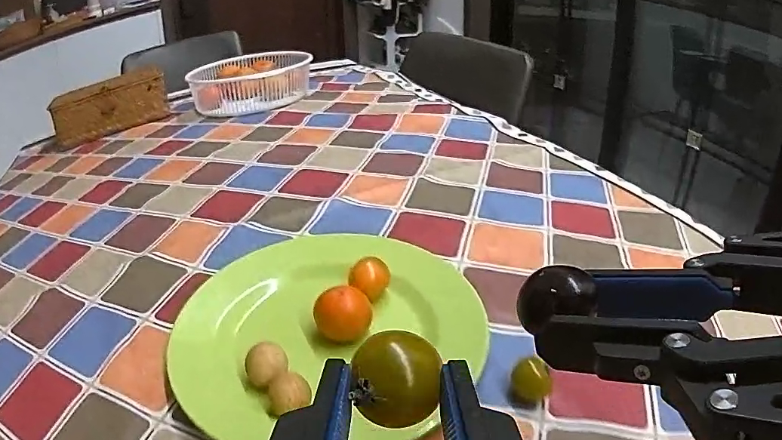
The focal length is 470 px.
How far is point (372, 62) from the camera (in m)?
2.208
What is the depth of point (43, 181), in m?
0.615
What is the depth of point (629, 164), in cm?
145.7
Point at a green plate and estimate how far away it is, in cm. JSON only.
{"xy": [234, 315], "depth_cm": 32.8}
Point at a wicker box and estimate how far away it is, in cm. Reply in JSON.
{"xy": [109, 113], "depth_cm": 76.3}
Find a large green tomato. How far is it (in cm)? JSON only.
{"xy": [398, 379], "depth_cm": 11.9}
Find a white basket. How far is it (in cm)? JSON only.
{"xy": [248, 84], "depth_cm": 79.5}
